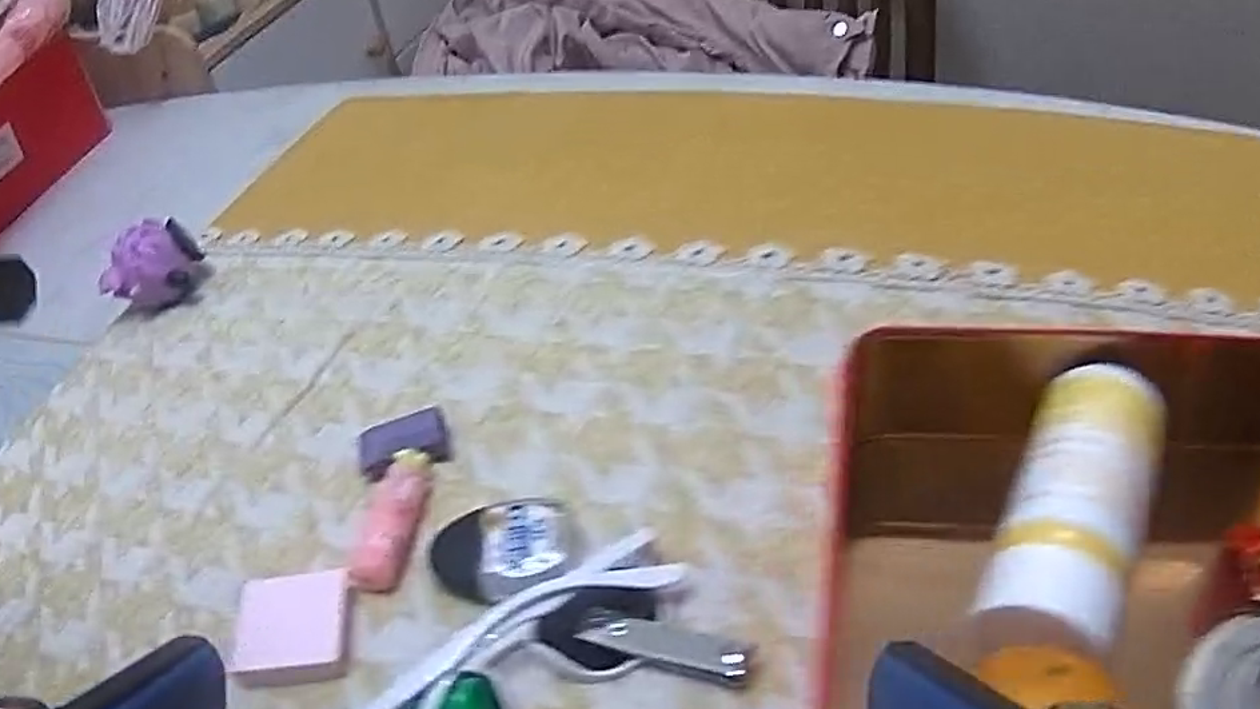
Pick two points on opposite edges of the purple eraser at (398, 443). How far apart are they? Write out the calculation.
Physical size ≈ 3.9 cm
Edges: (359, 453), (449, 431)
Apparent size = sqrt((449 - 359)^2 + (453 - 431)^2) = 93 px
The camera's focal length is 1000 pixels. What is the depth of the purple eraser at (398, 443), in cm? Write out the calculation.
Depth = focal length * physical size / apparent size = 1000 * 3.9 / 93 = 41.9 cm
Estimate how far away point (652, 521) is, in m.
0.36
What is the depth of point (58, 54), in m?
0.71
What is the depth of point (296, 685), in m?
0.34
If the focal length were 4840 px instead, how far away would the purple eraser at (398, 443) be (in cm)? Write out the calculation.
Depth = focal length * physical size / apparent size = 4840 * 3.9 / 93 = 203.0 cm
